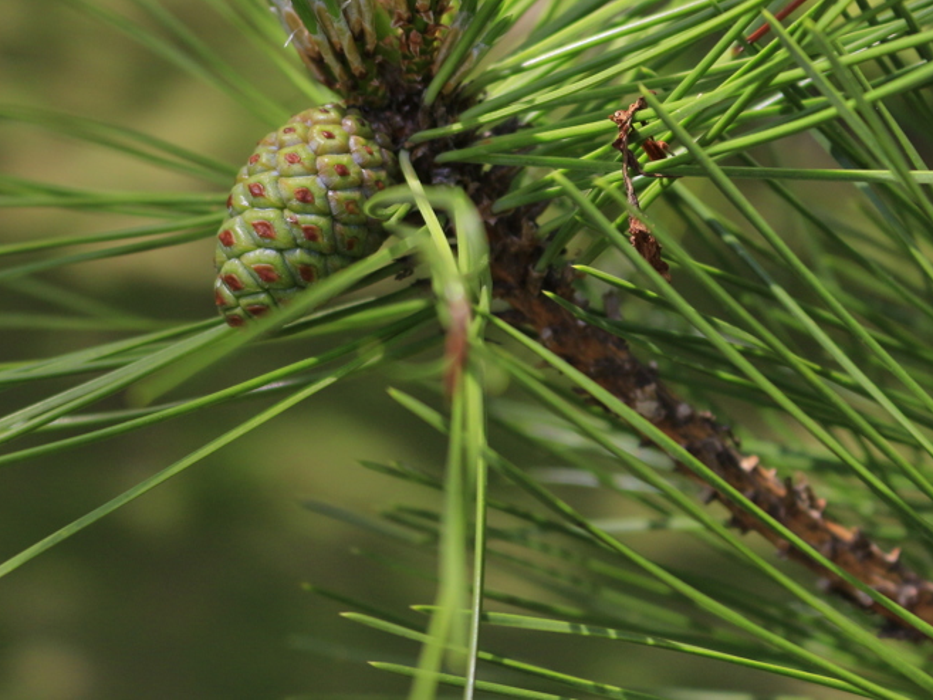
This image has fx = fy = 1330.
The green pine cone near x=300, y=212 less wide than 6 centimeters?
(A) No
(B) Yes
B
